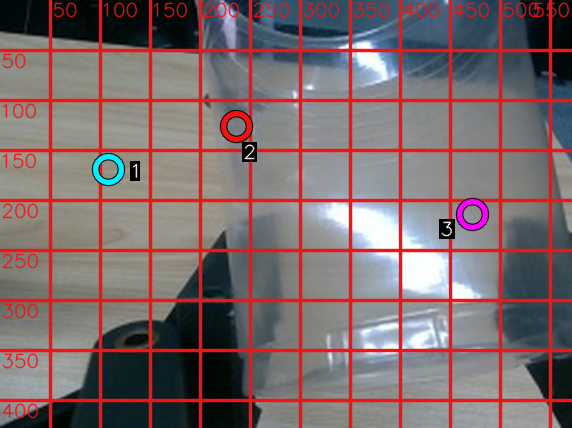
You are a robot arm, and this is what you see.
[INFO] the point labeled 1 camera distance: 306 mm
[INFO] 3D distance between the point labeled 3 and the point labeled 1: 273 mm
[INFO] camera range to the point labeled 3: 68 mm
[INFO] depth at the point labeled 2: 79 mm
